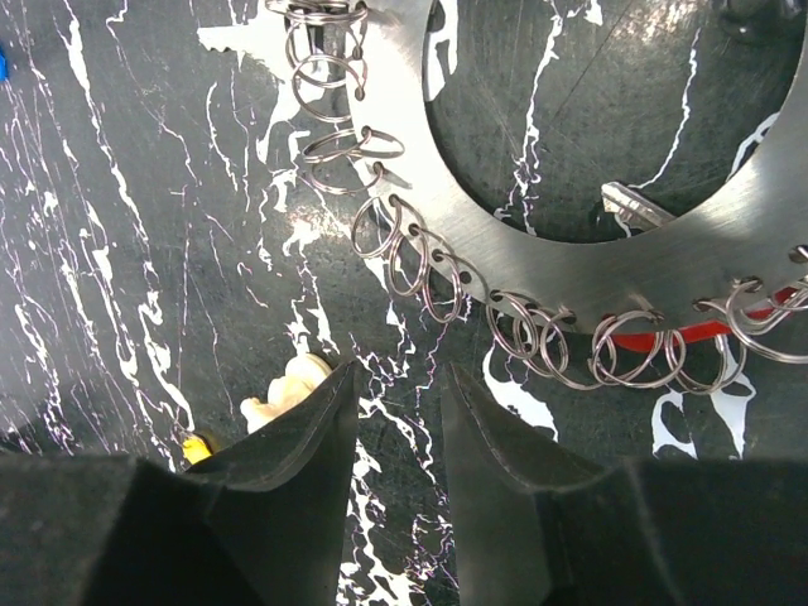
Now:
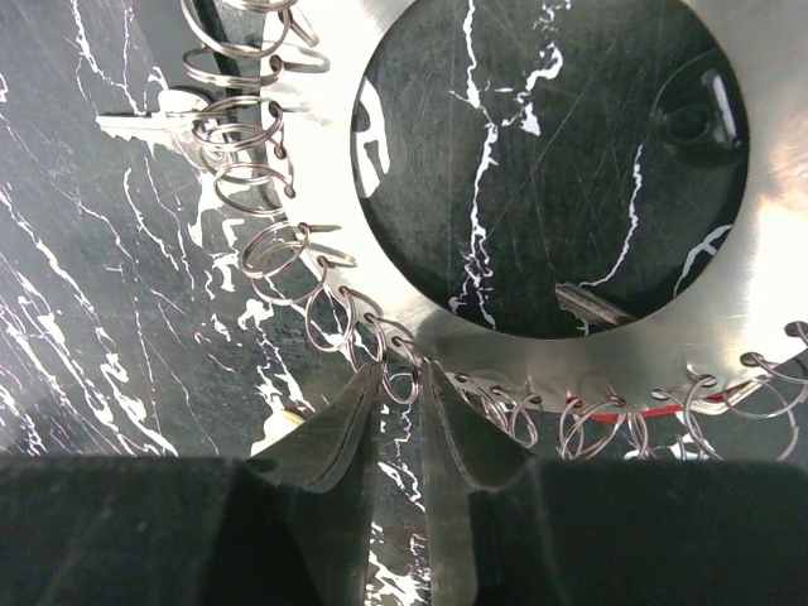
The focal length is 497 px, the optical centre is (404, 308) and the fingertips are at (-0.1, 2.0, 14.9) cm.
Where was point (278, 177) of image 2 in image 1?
[352, 74]
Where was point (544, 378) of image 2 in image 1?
[581, 291]
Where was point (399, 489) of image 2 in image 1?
[411, 452]
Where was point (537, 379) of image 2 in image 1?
[573, 293]
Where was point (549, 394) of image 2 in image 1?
[585, 310]
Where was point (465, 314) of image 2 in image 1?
[508, 224]
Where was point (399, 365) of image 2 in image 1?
[435, 293]
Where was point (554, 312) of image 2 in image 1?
[598, 217]
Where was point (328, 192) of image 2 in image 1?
[396, 96]
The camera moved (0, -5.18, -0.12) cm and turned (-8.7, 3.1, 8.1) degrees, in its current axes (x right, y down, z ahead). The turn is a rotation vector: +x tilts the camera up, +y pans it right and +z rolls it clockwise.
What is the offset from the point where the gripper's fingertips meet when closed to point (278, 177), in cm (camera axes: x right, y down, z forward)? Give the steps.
Same point in image 1: (352, 74)
Lens distortion: small
Corrected for the turn = (352, 74) rotated by (8.7, -3.1, -8.1) degrees = (277, -16)
Disparity in y = -16 - 177 = -193 px
Pixels from centre = -16 - 308 = -324 px
Depth = (focal length * move down - pixels from centre * move ahead) / disparity = (497 * (-5.18) - (-324) * (-0.12)) / (-193) = (-2574.46 - 38.88) / (-193) = -2613.34 / (-193) = 13.5 cm
Right of the camera = (x - centre x) * depth / focal length = (278 - 404) * 13.5 / 497 = -3.4 cm
Down from the camera = (y - centre y) * depth / focal length = (177 - 308) * 13.5 / 497 = -3.6 cm
Offset = (right, down, depth) - fingertips = (-3.4, -3.6, 13.5) - (-0.1, 2.0, 14.9) = (-3.3, -5.6, -1.4) cm
Between the fingers? no
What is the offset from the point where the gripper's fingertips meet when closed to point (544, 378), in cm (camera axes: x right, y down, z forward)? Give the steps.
Same point in image 1: (581, 291)
Lens distortion: small
Corrected for the turn = (581, 291) rotated by (8.7, -3.1, -8.1) degrees = (545, 192)
Disparity in y = 192 - 378 = -186 px
Pixels from centre = 192 - 308 = -116 px
Depth = (focal length * move down - pixels from centre * move ahead) / disparity = (497 * (-5.18) - (-116) * (-0.12)) / (-186) = (-2574.46 - 13.92) / (-186) = -2588.38 / (-186) = 13.9 cm
Right of the camera = (x - centre x) * depth / focal length = (544 - 404) * 13.9 / 497 = 3.9 cm
Down from the camera = (y - centre y) * depth / focal length = (378 - 308) * 13.9 / 497 = 2.0 cm
Offset = (right, down, depth) - fingertips = (3.9, 2.0, 13.9) - (-0.1, 2.0, 14.9) = (4.0, 0.0, -1.0) cm
Between the fingers? maybe
